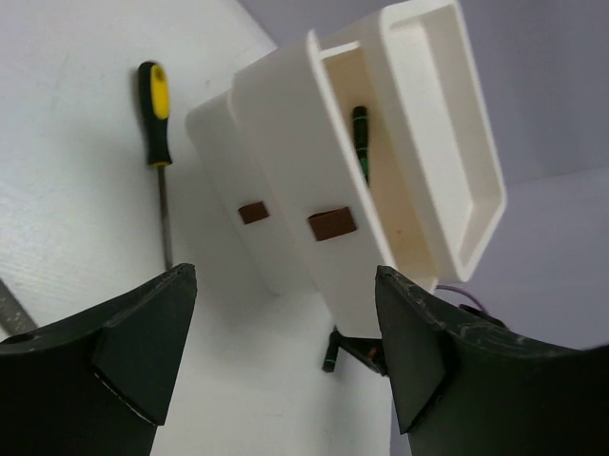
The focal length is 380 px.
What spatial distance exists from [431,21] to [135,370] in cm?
47.1

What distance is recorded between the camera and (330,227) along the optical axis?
0.963 ft

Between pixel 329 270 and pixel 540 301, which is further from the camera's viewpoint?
pixel 540 301

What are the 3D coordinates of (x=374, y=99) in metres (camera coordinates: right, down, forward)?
(0.068, -0.116, 0.326)

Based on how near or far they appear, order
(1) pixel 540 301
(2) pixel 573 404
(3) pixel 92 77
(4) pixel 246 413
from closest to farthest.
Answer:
1. (2) pixel 573 404
2. (3) pixel 92 77
3. (4) pixel 246 413
4. (1) pixel 540 301

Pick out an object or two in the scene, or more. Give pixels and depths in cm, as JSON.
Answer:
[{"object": "yellow-handled screwdriver", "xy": [152, 104], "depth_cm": 37.9}, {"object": "open drawer", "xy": [295, 142], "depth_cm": 28.4}]

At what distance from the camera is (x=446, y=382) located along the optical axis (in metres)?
0.08

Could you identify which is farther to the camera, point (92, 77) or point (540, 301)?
point (540, 301)

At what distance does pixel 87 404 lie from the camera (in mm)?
75

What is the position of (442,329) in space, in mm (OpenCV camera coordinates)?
(32, 21, 82)

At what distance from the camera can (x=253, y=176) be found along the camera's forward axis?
421mm

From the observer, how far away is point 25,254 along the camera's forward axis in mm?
294

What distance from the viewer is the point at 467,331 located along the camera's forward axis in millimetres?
80

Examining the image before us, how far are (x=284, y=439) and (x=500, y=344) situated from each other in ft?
1.63

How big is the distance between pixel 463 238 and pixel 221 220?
29.1 centimetres

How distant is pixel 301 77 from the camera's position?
0.26 metres

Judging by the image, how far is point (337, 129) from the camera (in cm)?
26.2

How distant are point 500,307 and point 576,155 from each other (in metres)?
0.34
